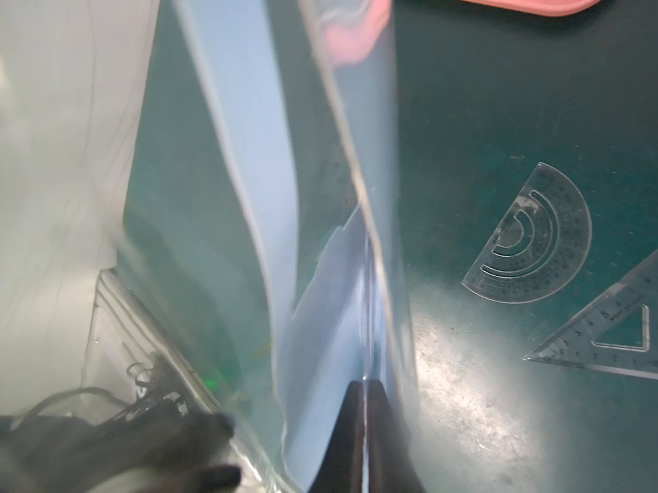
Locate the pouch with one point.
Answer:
[333,298]

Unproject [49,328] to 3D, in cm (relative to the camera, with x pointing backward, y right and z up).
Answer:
(-58.0, -51.1, -14.1)

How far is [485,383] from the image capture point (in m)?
0.207

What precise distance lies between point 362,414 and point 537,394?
187 millimetres

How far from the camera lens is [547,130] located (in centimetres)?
17.4

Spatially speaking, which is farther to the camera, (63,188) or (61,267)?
(61,267)

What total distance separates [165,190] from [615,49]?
1.716 ft

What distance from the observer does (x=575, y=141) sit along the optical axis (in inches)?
6.50

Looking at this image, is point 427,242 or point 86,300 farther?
point 86,300

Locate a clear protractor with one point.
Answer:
(530, 239)

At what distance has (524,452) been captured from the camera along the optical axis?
19.4 cm

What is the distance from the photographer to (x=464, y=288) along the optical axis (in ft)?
0.693

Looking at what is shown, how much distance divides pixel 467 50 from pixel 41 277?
693 mm

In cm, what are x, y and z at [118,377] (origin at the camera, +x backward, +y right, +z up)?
(-57.9, -39.3, -23.1)

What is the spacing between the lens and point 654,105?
0.142 metres

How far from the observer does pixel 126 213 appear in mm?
531

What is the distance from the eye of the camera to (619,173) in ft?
0.504

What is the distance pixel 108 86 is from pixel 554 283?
605 millimetres

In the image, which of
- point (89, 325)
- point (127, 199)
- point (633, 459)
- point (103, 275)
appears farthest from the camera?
point (89, 325)
